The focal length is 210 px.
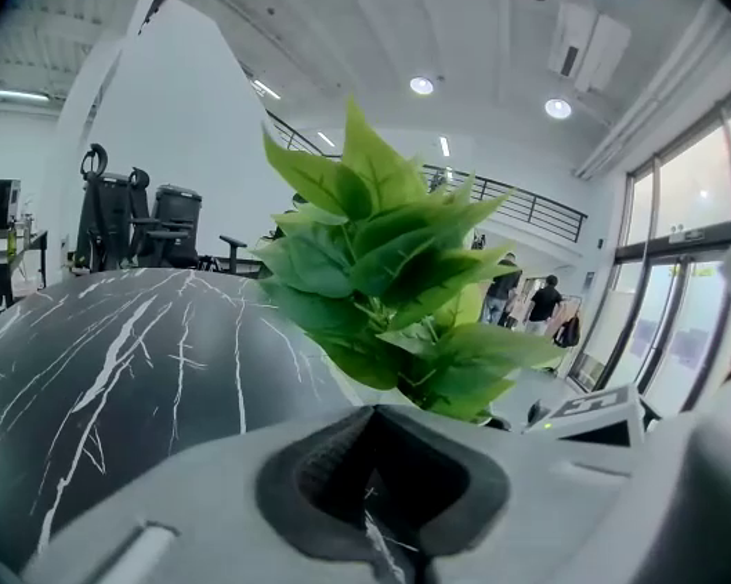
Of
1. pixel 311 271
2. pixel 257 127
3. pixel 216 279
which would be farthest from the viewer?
pixel 257 127

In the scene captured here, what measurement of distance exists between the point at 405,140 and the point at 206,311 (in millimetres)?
7400

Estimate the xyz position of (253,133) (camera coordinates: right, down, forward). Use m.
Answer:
(-1.871, -2.668, 2.832)

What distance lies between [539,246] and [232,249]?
5.437 metres

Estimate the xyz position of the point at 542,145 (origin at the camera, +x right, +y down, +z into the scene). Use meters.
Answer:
(3.951, -3.451, 3.329)

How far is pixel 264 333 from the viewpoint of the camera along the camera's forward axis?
362 mm

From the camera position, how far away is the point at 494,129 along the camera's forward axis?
3756 millimetres

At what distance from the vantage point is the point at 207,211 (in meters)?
2.729

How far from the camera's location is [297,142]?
523.1 cm

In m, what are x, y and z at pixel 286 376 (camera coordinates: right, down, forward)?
(-0.112, 0.117, 0.270)

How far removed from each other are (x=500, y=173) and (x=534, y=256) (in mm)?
2244

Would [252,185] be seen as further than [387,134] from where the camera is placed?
No

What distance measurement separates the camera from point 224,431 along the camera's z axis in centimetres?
15.3

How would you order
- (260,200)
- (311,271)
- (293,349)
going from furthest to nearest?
(260,200), (293,349), (311,271)

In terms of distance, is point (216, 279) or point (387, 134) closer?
point (216, 279)

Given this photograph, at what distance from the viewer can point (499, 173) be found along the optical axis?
4344 millimetres

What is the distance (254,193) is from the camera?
3.393 m

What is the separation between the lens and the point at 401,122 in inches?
200.43

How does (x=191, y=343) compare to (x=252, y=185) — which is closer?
(x=191, y=343)

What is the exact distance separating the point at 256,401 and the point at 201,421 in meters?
0.066

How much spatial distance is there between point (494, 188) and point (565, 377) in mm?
4476

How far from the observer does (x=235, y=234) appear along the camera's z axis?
3337 mm

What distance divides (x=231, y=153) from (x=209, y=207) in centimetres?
91.5
